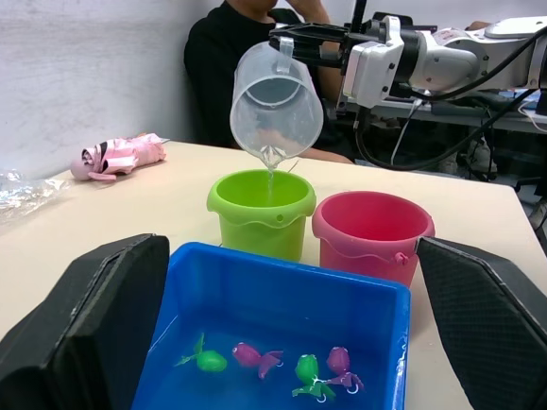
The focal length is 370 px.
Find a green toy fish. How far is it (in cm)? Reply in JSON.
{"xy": [307, 368], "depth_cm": 28.5}
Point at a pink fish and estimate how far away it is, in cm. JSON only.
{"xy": [247, 354], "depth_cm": 30.3}
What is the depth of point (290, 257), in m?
0.429
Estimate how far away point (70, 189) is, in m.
0.676
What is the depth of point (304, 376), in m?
0.283
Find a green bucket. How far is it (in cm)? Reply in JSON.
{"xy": [263, 224], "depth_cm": 40.0}
